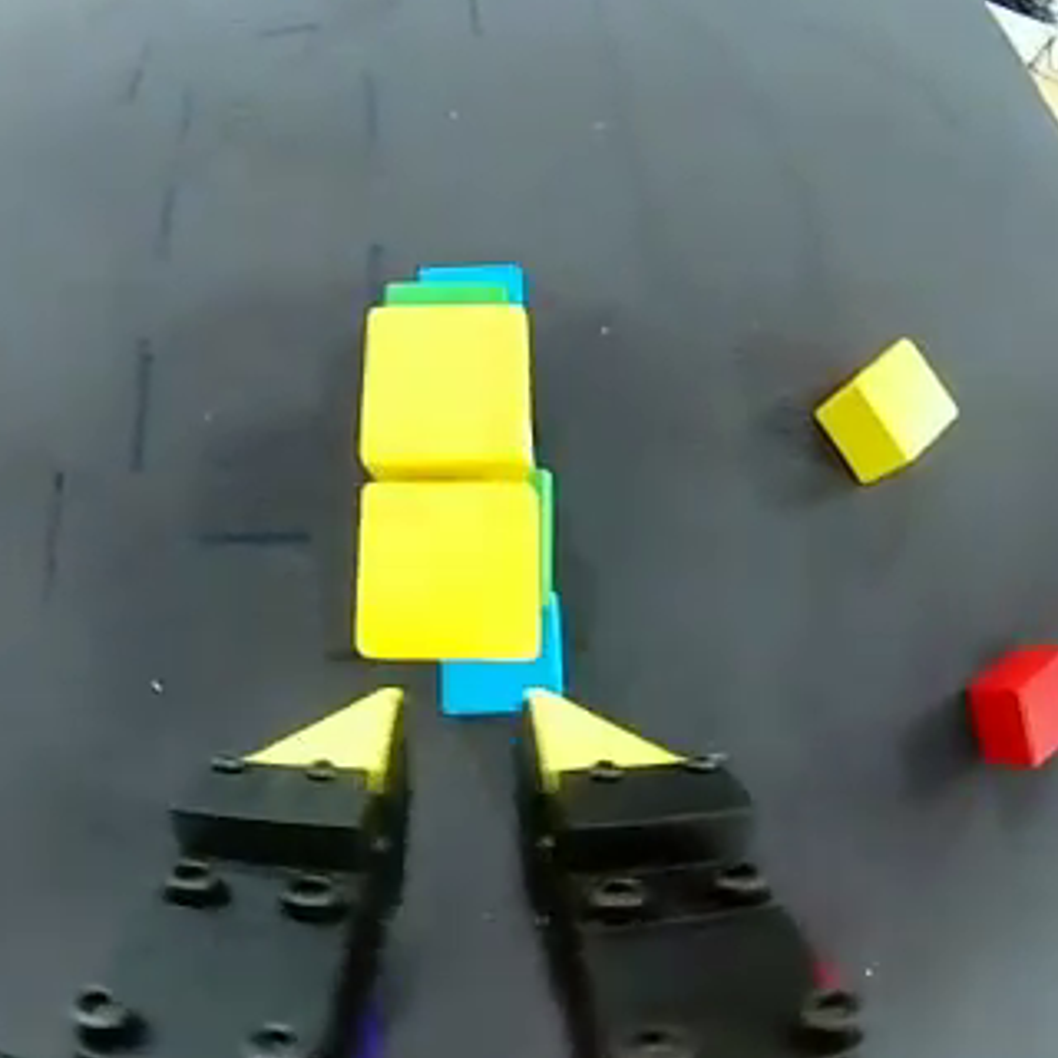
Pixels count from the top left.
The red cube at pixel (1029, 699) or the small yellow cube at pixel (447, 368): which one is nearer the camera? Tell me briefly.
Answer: I'd say the small yellow cube.
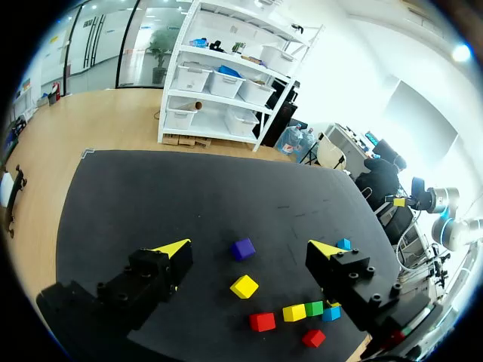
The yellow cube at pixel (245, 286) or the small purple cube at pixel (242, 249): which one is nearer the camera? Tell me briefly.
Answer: I'd say the yellow cube.
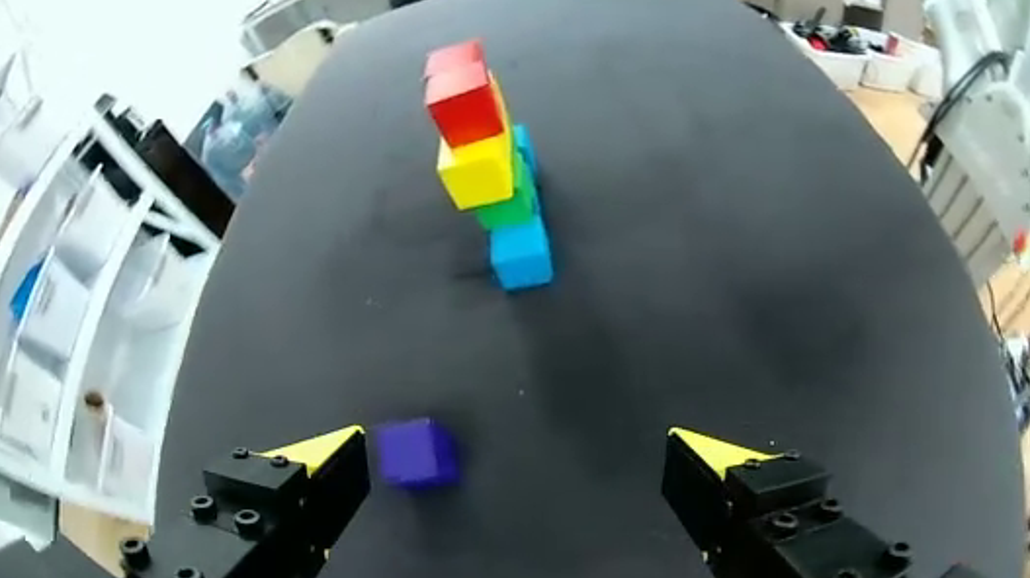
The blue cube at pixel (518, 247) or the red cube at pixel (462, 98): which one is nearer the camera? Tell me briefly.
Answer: I'd say the red cube.
